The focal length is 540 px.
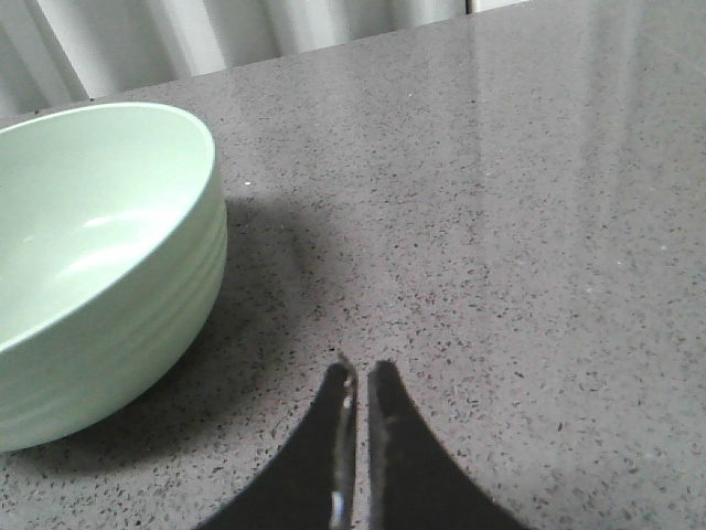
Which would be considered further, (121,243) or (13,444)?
(121,243)

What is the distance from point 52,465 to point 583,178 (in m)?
0.324

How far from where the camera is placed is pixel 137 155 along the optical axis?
31.7 centimetres

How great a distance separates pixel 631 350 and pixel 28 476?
10.75 inches

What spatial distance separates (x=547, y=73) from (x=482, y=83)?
0.053m

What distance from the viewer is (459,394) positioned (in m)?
0.235

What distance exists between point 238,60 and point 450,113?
0.293m

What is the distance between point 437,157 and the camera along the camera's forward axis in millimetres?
385

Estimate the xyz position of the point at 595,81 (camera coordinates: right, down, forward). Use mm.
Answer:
(186, -135, 426)

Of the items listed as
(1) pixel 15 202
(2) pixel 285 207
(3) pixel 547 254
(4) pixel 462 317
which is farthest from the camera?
(2) pixel 285 207

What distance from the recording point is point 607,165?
13.41 inches

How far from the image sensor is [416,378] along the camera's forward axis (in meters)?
0.246

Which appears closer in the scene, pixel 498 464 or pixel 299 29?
pixel 498 464

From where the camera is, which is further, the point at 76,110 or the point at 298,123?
the point at 298,123

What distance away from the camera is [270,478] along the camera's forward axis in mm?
74

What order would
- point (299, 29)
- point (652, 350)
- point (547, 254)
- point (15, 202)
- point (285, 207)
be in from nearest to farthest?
1. point (652, 350)
2. point (547, 254)
3. point (15, 202)
4. point (285, 207)
5. point (299, 29)

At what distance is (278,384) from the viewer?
10.16 inches

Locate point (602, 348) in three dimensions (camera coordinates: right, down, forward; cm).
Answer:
(10.8, 4.2, 24.0)

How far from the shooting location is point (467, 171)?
0.365 m

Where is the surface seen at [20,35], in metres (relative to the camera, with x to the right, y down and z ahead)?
(-0.364, -0.235, 0.587)

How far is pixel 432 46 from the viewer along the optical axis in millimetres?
541

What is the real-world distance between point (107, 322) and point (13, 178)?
0.182m

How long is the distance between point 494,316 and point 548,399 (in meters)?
0.051
